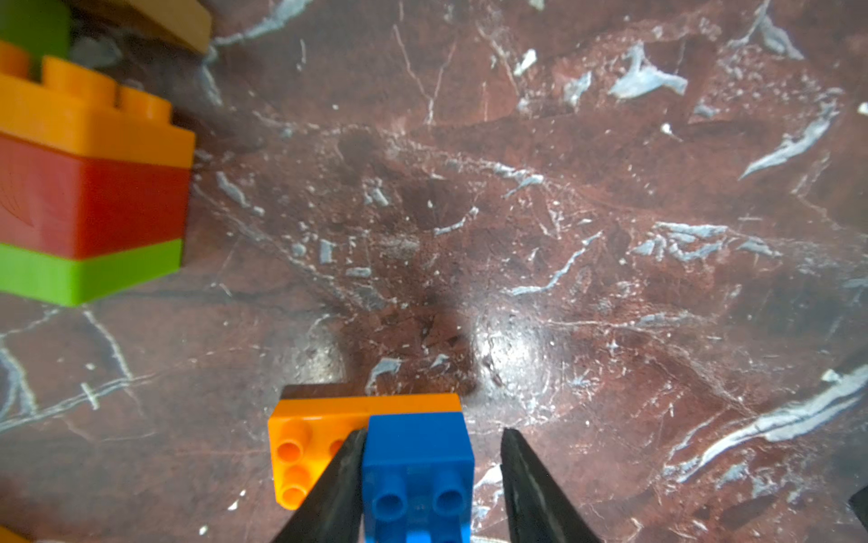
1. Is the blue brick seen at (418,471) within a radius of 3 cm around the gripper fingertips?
Yes.
